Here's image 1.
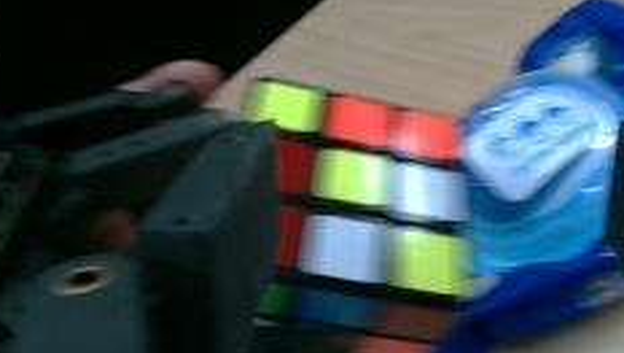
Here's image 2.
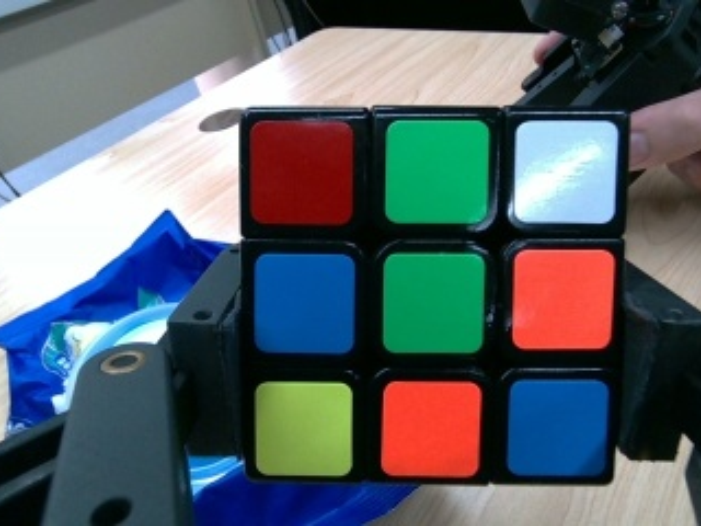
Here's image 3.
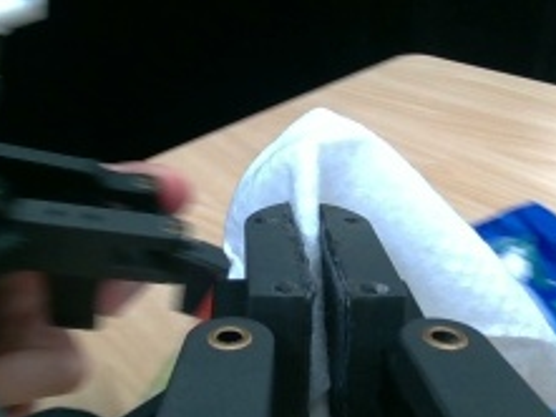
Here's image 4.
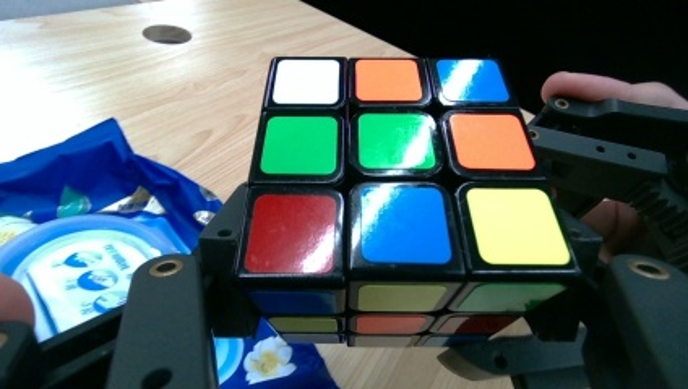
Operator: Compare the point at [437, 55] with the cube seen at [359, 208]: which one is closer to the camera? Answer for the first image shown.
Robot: The cube seen at [359, 208], I think.
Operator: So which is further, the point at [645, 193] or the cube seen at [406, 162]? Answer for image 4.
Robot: My answer is the point at [645, 193].
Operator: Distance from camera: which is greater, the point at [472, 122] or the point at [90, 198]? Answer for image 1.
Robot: The point at [472, 122] is farther.
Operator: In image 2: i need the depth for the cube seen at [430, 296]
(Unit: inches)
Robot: I'd say 3.1 inches.
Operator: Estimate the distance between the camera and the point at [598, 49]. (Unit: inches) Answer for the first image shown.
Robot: About 11.1 inches from the camera.
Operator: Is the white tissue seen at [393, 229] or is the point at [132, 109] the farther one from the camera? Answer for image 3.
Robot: Farther: the point at [132, 109]
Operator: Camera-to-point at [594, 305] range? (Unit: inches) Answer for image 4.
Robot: Approximately 2.7 inches.
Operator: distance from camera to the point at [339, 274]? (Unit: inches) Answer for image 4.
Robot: About 2.5 inches from the camera.
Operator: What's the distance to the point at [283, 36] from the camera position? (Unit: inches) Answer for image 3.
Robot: Roughly 47.6 inches.
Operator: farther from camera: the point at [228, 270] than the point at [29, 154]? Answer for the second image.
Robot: No
